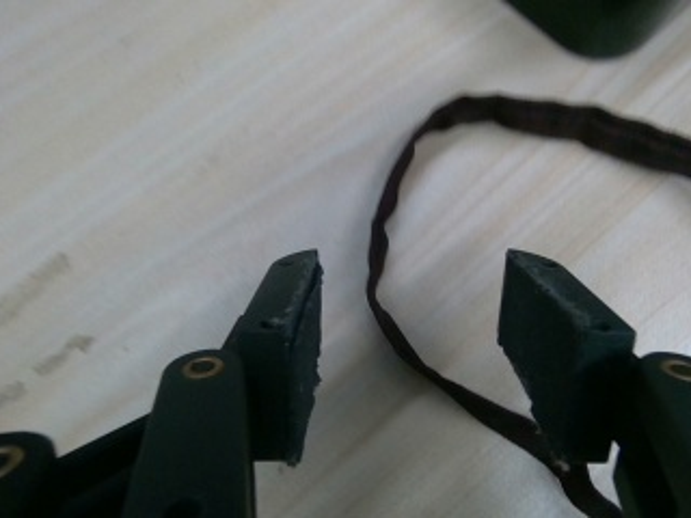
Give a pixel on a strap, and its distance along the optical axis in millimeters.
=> (378,232), 140 mm
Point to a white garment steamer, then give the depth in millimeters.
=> I can't see the white garment steamer here.
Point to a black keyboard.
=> I don't see a black keyboard.
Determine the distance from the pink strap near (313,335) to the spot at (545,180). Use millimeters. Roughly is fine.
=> I don't see a pink strap.
